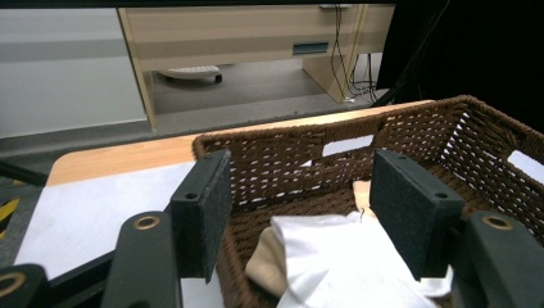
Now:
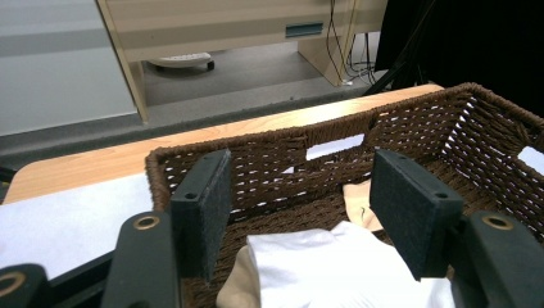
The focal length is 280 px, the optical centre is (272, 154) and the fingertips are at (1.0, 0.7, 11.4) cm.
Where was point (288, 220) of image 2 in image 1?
[304, 208]
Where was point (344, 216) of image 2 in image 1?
[354, 208]
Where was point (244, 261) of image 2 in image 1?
[268, 239]
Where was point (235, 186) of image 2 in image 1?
[261, 175]
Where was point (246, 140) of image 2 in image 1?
[275, 133]
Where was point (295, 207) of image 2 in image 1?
[310, 199]
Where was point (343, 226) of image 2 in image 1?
[354, 214]
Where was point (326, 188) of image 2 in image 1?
[337, 184]
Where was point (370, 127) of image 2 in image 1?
[378, 129]
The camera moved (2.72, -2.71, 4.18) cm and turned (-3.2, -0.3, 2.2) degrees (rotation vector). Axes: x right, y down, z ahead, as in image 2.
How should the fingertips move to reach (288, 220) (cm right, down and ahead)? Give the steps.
In image 1: (304, 208)
Lens distortion: small
Without the rotation = (304, 208) rotated by (3.2, 0.3, -2.2) degrees = (307, 191)
Disparity in y = 191 - 220 = -29 px
Pixels from centre = 191 - 154 = 37 px
Depth = (focal length × move down - pixels from centre × move ahead) / disparity = (280 × (-2.71) - 37 × 4.18) / (-29) = (-758.8 - 154.66) / (-29) = -913.46 / (-29) = 31.5 cm
Right of the camera = (x - centre x) × depth / focal length = (288 - 272) × 31.5 / 280 = 1.8 cm
Down from the camera = (y - centre y) × depth / focal length = (220 - 154) × 31.5 / 280 = 7.4 cm
Offset = (right, down, depth) - fingertips = (1.8, 7.4, 31.5) - (1.0, 0.7, 11.4) = (0.8, 6.7, 20.1) cm
Would the fingertips close on that exact spot? no
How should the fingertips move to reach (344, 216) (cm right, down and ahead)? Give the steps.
In image 1: (354, 208)
Lens distortion: small
Without the rotation = (354, 208) rotated by (3.2, 0.3, -2.2) degrees = (357, 189)
Disparity in y = 189 - 216 = -27 px
Pixels from centre = 189 - 154 = 35 px
Depth = (focal length × move down - pixels from centre × move ahead) / disparity = (280 × (-2.71) - 35 × 4.18) / (-27) = (-758.8 - 146.3) / (-27) = -905.1 / (-27) = 33.5 cm
Right of the camera = (x - centre x) × depth / focal length = (344 - 272) × 33.5 / 280 = 8.6 cm
Down from the camera = (y - centre y) × depth / focal length = (216 - 154) × 33.5 / 280 = 7.4 cm
Offset = (right, down, depth) - fingertips = (8.6, 7.4, 33.5) - (1.0, 0.7, 11.4) = (7.6, 6.7, 22.1) cm
Would the fingertips close on that exact spot? no
